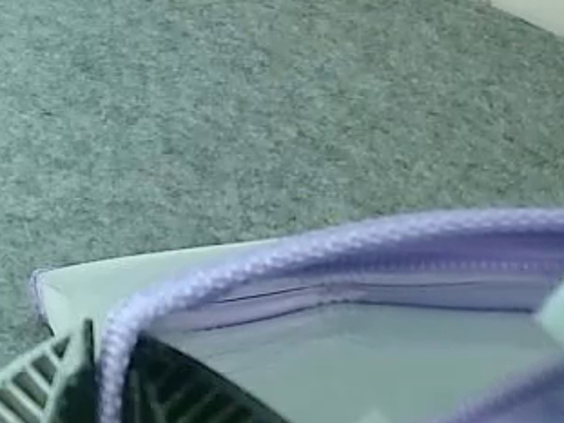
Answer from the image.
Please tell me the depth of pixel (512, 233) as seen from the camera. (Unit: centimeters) 15.6
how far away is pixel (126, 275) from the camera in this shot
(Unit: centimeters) 31.9
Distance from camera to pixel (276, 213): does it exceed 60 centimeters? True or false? False
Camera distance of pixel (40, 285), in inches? 12.1
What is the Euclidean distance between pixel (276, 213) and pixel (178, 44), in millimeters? 109
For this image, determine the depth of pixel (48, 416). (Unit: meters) 0.109
